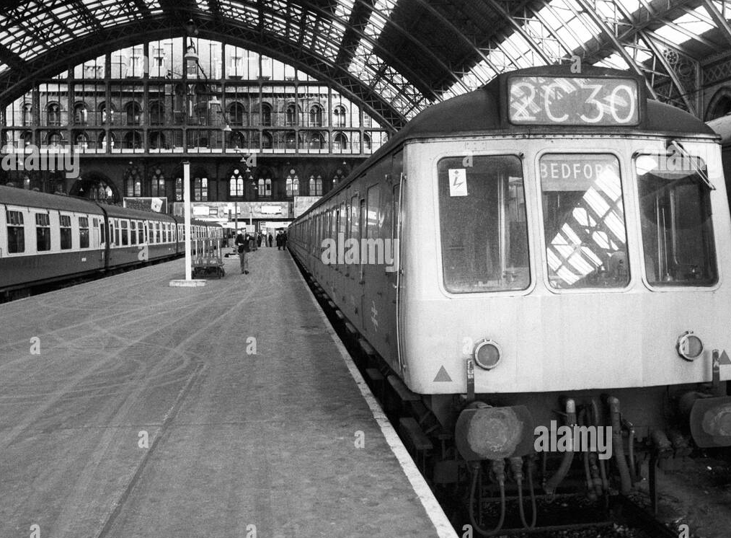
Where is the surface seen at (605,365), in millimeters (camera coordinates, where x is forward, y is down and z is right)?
(4900, 661, 1644)

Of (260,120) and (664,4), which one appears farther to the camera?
(260,120)

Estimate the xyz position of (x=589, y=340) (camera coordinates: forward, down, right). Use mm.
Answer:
(4887, 486, 1530)

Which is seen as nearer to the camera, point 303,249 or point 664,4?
point 664,4

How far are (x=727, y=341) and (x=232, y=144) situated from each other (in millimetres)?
62498

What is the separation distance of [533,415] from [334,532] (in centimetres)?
173

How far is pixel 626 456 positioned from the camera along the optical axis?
5177 millimetres

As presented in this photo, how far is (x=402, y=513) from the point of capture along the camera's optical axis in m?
4.28

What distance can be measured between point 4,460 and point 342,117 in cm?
6080

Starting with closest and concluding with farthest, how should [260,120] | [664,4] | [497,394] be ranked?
1. [497,394]
2. [664,4]
3. [260,120]

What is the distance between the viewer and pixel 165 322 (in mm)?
13656

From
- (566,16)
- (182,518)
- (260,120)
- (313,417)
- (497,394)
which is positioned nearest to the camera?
(182,518)

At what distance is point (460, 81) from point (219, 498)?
117ft

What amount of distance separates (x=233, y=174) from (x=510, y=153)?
6324 centimetres

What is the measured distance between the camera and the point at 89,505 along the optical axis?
4.44 meters

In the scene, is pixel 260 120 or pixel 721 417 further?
pixel 260 120

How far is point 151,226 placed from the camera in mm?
37299

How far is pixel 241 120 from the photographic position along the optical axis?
64138 millimetres

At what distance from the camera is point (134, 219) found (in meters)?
32.9

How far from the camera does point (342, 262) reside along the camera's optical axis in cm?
1105

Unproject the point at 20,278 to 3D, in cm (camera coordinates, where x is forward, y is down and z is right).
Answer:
(1799, 23, -871)

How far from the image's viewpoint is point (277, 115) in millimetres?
64488

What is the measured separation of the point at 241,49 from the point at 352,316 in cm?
5811
